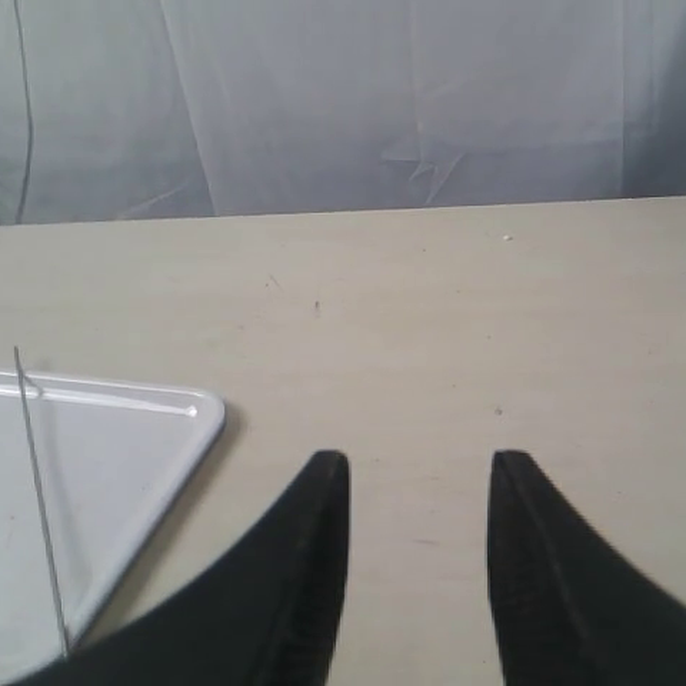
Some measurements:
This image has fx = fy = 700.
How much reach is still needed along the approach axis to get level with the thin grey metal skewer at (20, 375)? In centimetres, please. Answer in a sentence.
The forward distance from the fingertips along the tool axis to the thin grey metal skewer at (20, 375) is 32.2 cm.
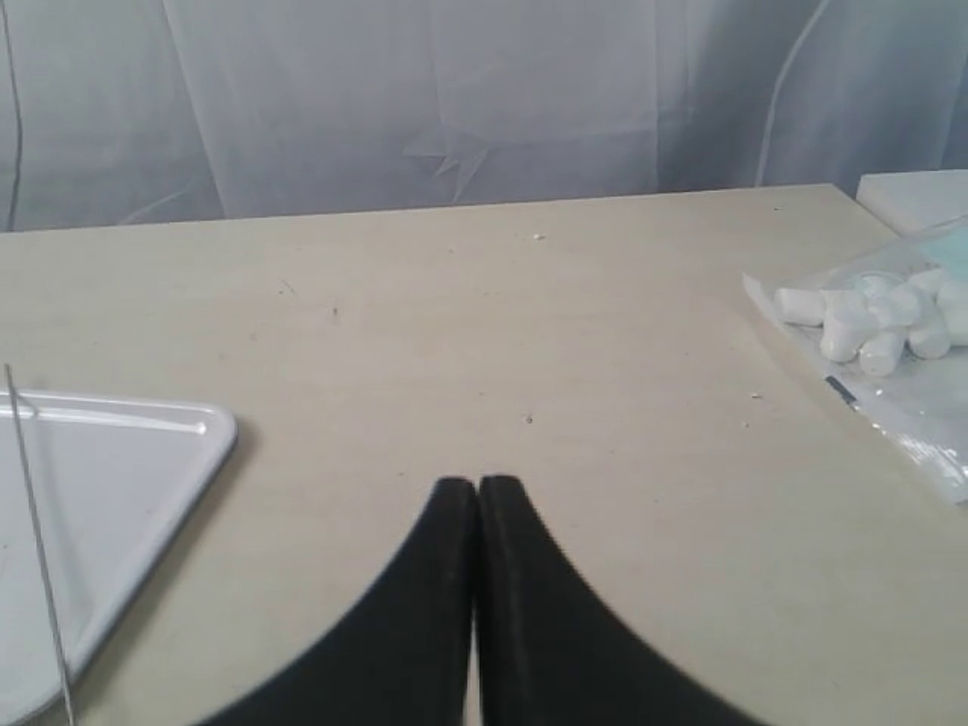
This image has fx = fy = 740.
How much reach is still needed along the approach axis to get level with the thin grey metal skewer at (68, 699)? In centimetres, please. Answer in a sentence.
The forward distance from the fingertips along the tool axis to the thin grey metal skewer at (68, 699) is 11.9 cm.
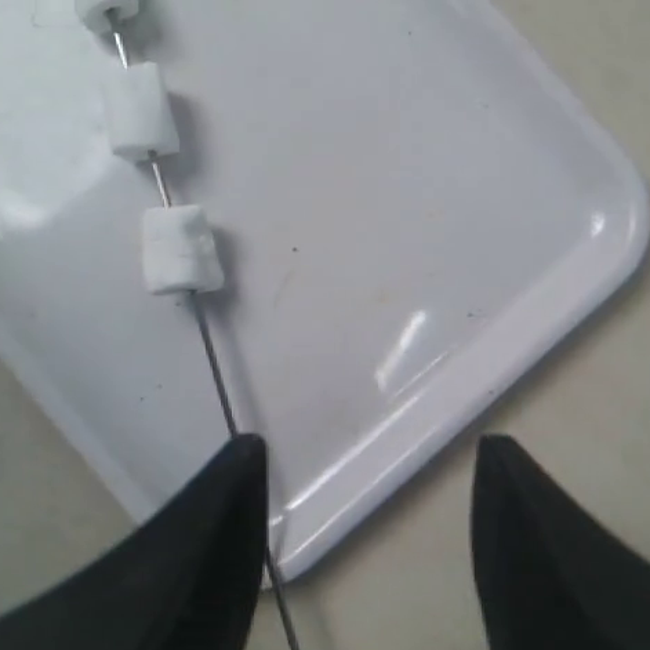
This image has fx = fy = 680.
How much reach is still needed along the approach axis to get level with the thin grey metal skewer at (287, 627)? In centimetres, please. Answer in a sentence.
The forward distance from the fingertips along the tool axis to the thin grey metal skewer at (287, 627) is 6.0 cm.
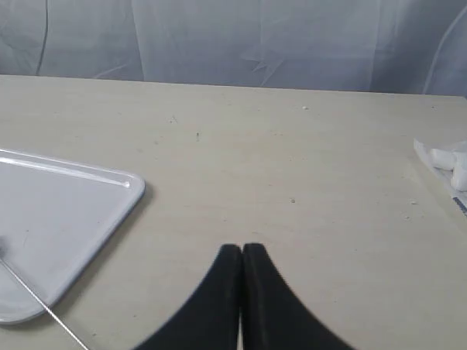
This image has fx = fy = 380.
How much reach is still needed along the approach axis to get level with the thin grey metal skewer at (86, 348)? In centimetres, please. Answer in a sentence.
The forward distance from the fingertips along the tool axis to the thin grey metal skewer at (86, 348) is 11.1 cm.
